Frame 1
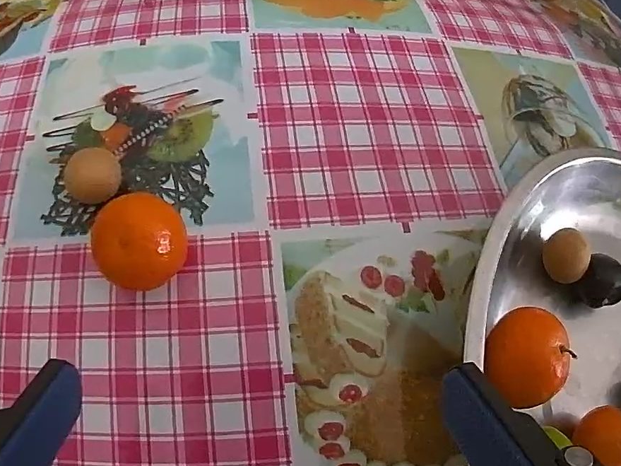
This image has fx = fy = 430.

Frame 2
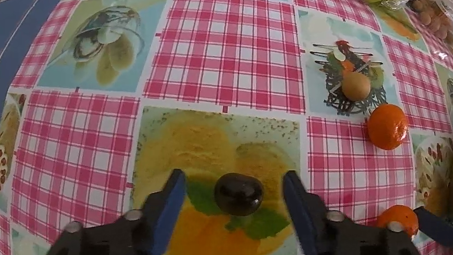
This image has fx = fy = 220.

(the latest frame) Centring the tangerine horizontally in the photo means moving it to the left.
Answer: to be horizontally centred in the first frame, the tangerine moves right.
